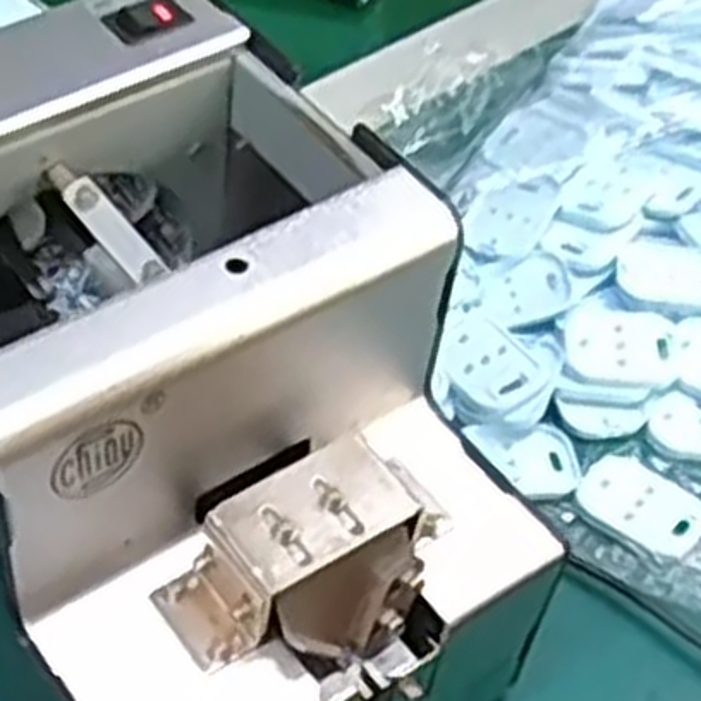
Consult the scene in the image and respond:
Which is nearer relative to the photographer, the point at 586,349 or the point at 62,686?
the point at 62,686

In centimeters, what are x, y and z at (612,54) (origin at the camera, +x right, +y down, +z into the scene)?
(10.5, -12.0, 54.7)

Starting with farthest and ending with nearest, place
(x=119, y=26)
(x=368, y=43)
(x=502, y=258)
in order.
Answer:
(x=368, y=43), (x=502, y=258), (x=119, y=26)

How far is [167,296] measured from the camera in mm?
277

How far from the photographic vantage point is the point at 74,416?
0.844ft

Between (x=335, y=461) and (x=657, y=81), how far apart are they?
0.30 metres

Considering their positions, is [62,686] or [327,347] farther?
[327,347]

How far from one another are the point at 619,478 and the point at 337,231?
0.595 feet

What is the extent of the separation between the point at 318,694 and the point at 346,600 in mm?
24

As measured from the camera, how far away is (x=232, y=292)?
0.921 feet

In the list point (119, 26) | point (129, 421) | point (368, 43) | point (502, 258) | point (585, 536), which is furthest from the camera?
point (368, 43)

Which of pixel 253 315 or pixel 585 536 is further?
pixel 585 536

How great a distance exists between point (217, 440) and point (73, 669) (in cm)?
6.9

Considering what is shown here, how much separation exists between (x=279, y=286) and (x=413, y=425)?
7.3 cm

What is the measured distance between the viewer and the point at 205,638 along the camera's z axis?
295 millimetres

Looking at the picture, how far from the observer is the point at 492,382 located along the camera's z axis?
1.477 ft

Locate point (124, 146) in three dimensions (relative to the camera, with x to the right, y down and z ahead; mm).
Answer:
(-60, -54, 343)

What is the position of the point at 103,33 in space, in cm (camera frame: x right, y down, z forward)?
(-6.4, -8.2, 33.7)

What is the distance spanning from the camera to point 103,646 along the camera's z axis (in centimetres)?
29.1

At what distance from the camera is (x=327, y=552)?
289 millimetres

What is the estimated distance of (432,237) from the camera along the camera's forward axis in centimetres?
30.6

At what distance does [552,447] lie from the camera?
445 mm
